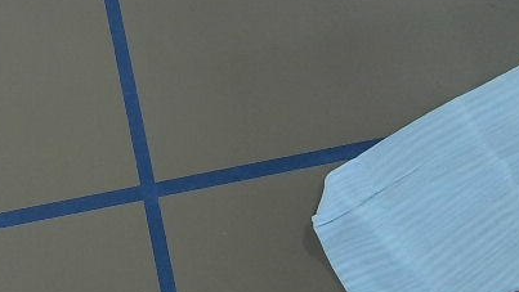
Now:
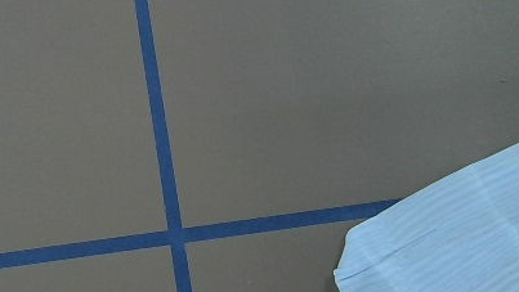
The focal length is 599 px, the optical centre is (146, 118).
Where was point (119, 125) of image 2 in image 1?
[84, 80]
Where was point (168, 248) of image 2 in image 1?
[140, 204]
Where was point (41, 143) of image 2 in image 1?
[5, 104]
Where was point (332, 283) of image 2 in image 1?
[311, 229]
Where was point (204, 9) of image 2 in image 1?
out of view
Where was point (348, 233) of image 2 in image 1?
[327, 177]
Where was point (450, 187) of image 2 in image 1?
[435, 122]
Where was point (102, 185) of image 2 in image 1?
[70, 144]
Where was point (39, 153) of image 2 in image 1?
[3, 115]
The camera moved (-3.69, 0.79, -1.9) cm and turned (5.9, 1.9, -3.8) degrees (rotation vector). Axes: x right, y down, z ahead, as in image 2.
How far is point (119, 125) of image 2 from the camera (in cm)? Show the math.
In image 1: (84, 80)
Lens distortion: small
Without the rotation = (84, 80) rotated by (-5.9, -1.9, 3.8) degrees = (65, 137)
Shift in x = 65 - 119 = -54 px
Pixels from centre = 65 - 146 = -81 px
Depth = (focal length × move right - pixels from centre × move ahead) / shift = (599 × (-3.69) - (-81) × (-1.9)) / (-54) = (-2210.31 - 153.9) / (-54) = -2364.21 / (-54) = 43.8 cm
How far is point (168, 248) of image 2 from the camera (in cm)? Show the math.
In image 1: (140, 204)
Lens distortion: small
Without the rotation = (140, 204) rotated by (-5.9, -1.9, 3.8) degrees = (112, 267)
Shift in x = 112 - 168 = -56 px
Pixels from centre = 112 - 146 = -34 px
Depth = (focal length × move right - pixels from centre × move ahead) / shift = (599 × (-3.69) - (-34) × (-1.9)) / (-56) = (-2210.31 - 64.6) / (-56) = -2274.91 / (-56) = 40.6 cm
